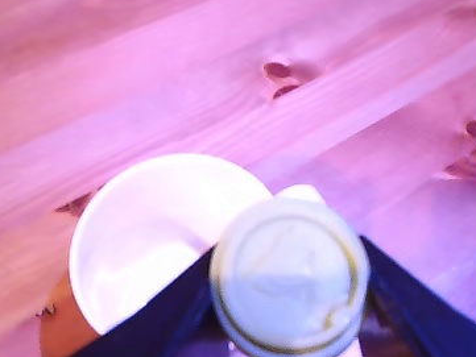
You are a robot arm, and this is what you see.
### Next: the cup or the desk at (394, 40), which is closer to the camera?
The cup.

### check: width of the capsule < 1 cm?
No.

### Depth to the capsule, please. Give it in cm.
10.4 cm.

